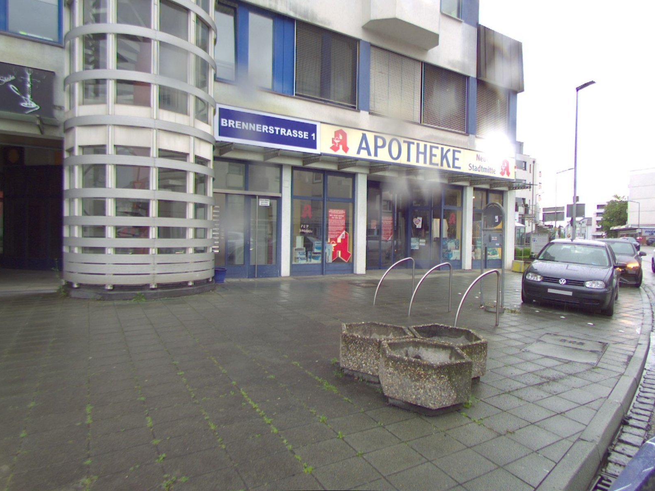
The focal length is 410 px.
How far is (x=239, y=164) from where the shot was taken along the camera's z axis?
463 inches

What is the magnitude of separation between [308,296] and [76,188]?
4.73 m

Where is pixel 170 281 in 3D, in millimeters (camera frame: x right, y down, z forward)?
(-2968, 652, 7755)

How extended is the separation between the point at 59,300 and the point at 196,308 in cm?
247

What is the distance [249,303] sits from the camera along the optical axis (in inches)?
285

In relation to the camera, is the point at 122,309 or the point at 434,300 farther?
the point at 434,300

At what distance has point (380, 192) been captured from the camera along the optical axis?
18069 millimetres

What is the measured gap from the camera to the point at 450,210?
1557cm

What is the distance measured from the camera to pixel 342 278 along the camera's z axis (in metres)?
11.1

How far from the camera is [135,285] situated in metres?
7.51

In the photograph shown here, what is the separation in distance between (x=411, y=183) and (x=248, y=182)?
20.3 feet

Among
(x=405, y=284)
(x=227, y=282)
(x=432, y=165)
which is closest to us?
(x=227, y=282)

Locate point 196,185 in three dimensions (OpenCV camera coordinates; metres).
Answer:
(-3.18, -1.40, 9.89)

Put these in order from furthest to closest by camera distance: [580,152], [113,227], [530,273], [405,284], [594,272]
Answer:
[580,152]
[405,284]
[530,273]
[594,272]
[113,227]

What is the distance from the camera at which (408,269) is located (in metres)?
14.5

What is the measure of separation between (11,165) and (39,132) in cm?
592

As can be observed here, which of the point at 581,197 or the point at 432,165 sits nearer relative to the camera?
the point at 432,165

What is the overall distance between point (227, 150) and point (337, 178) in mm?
3947

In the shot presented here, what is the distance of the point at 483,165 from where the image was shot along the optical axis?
49.5 ft

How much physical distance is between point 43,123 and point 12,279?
3991mm

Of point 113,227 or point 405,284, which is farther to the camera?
point 405,284

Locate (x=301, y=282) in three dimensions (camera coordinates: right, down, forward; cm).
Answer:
(-66, 90, 1021)

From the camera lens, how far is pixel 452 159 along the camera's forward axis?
14236mm
